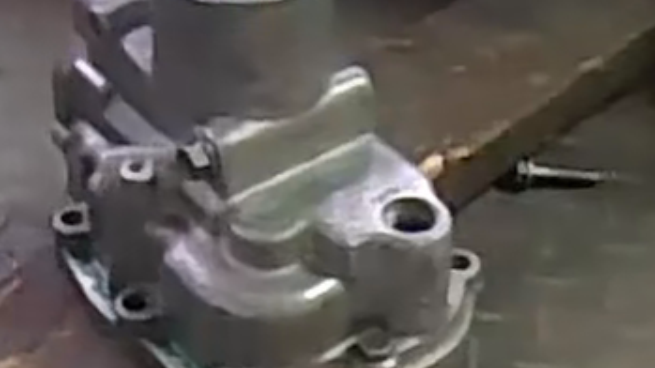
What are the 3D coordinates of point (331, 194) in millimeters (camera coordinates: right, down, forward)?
(1, 4, 483)

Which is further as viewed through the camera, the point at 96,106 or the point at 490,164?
the point at 490,164

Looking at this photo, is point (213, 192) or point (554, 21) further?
point (554, 21)

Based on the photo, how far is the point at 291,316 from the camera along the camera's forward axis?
473 mm

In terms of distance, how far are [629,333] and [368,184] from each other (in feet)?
0.556

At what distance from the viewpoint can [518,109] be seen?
2.105ft

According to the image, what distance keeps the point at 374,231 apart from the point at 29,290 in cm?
15.1

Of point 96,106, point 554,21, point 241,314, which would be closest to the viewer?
point 241,314

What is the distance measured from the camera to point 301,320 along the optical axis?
0.474 metres

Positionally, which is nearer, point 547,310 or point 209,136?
point 209,136

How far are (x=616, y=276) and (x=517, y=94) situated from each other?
3.80 inches

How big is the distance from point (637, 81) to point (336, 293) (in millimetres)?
297

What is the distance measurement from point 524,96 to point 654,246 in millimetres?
92

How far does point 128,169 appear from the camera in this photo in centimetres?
48.6

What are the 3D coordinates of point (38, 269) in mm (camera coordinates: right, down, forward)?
(-116, 34, 542)

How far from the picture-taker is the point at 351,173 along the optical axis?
0.493 metres

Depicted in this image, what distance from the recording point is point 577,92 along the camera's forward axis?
67.1 cm

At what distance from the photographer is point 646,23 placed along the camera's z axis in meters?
0.712

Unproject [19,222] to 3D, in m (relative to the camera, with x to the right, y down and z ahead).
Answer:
(-0.147, 0.019, 0.645)

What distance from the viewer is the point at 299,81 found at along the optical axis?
473mm

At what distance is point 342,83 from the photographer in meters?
0.495

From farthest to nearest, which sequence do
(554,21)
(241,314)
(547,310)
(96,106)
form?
1. (554,21)
2. (547,310)
3. (96,106)
4. (241,314)

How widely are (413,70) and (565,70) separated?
0.075 meters
